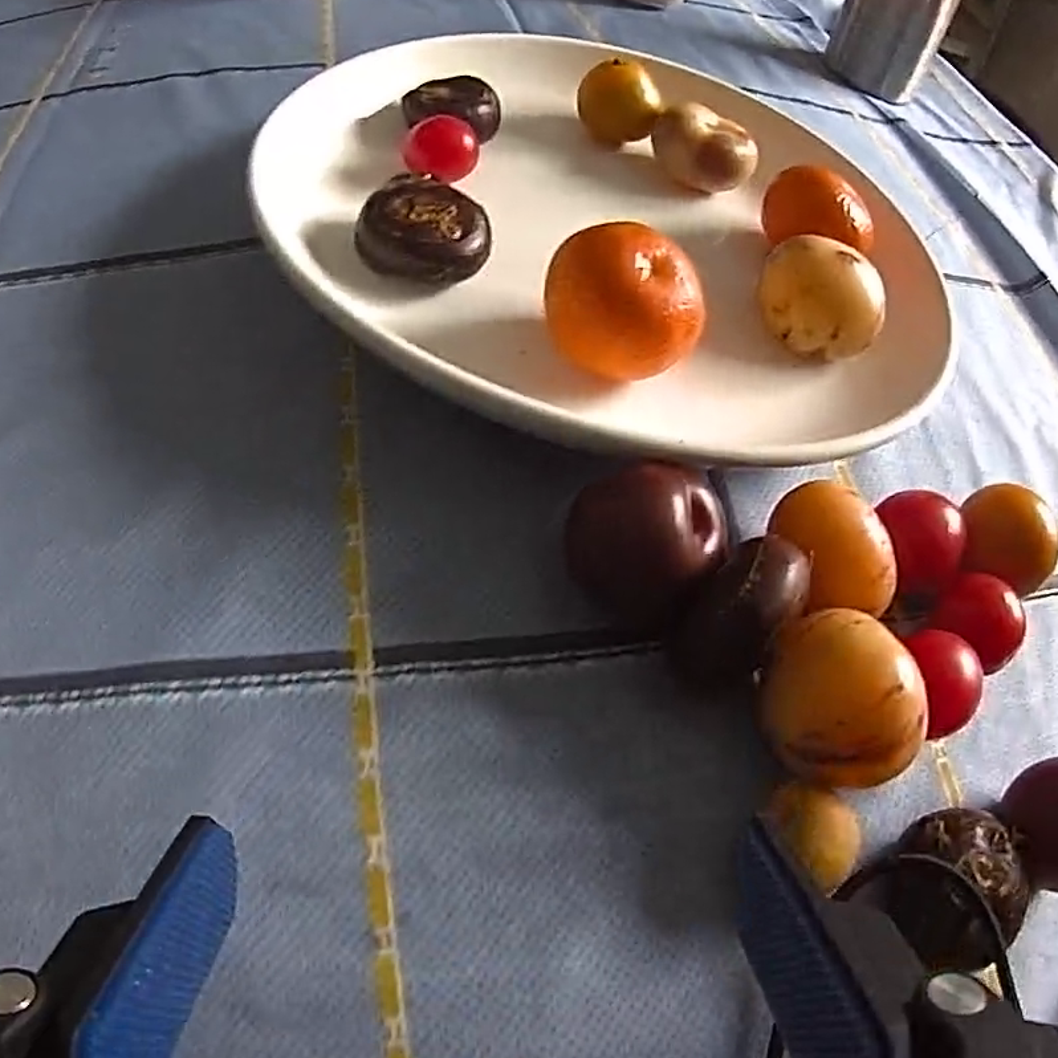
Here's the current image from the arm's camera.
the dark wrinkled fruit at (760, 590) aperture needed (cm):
2
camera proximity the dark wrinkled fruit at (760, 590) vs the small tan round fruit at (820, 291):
dark wrinkled fruit
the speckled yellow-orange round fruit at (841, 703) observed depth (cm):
17
